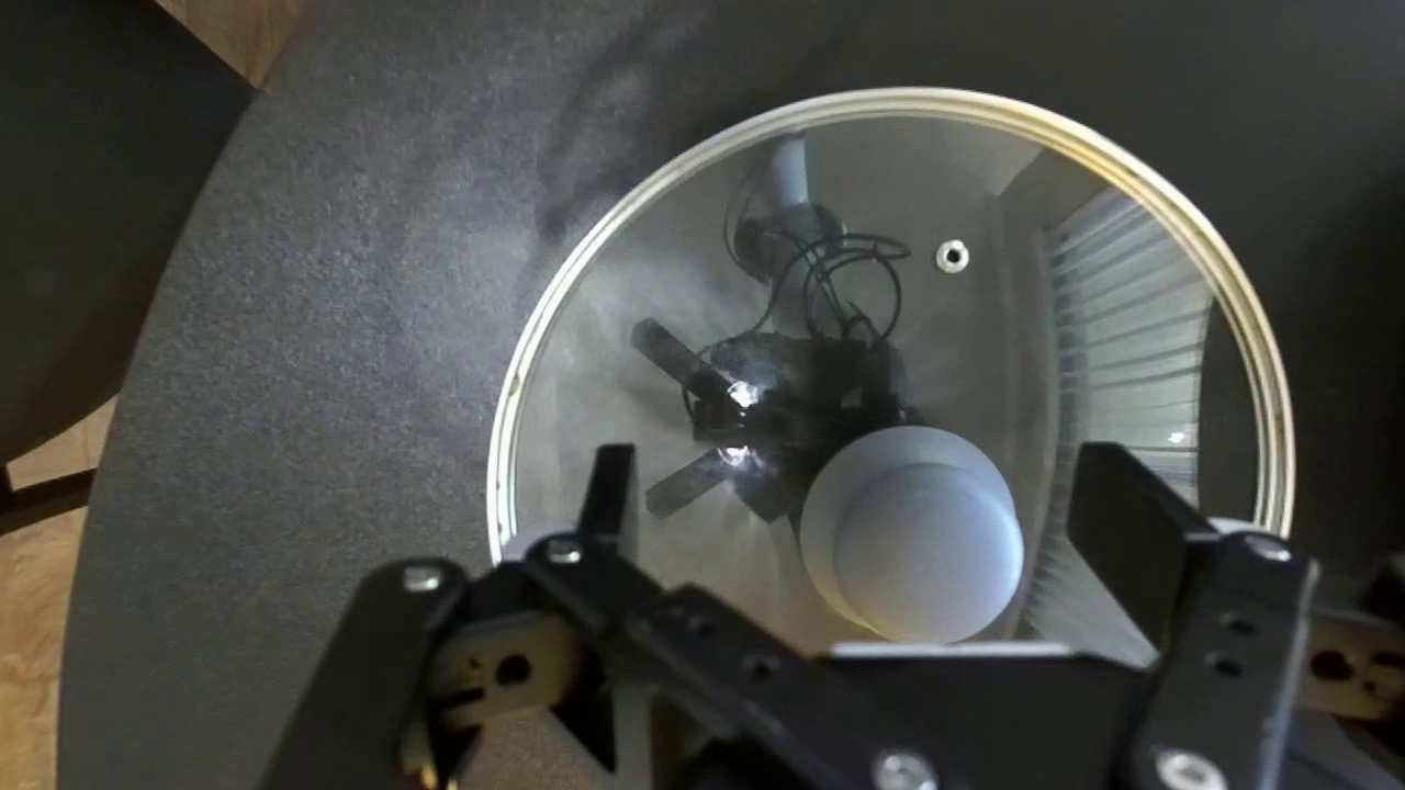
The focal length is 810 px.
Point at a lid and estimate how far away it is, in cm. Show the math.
Position in the image: (905, 259)
Edges: (512, 365), (1282, 373)
Size in the image = √((1282 − 512)² + (373 − 365)²) = 770 px
Real size ≈ 25.1 cm
Depth = focal length × real size ÷ size in the image = 810 × 25.1 ÷ 770 = 26.4 cm
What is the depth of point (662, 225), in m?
0.260
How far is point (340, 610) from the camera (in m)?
0.277
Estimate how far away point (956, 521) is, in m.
0.215
